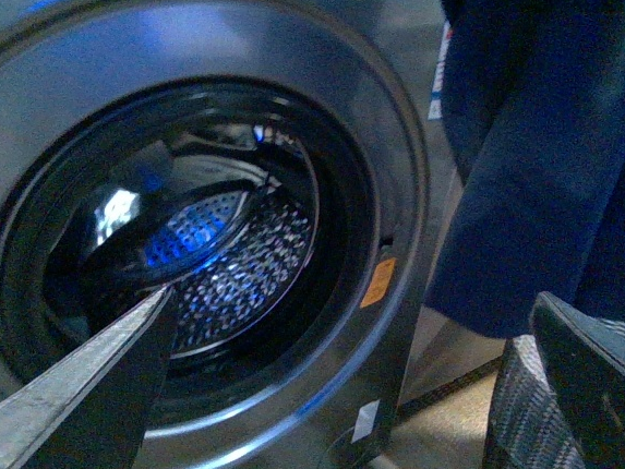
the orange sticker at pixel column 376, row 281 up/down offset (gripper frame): Down: 10.5 inches.
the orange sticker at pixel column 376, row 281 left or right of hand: Right.
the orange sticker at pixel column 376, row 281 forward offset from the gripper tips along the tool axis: 13.8 inches.
